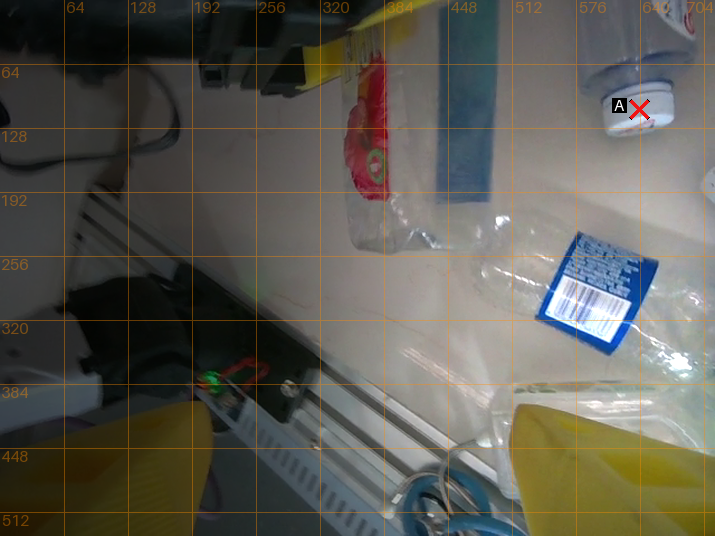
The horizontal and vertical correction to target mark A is 144 mm to the right and 44 mm up.
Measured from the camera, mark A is 224 mm away.
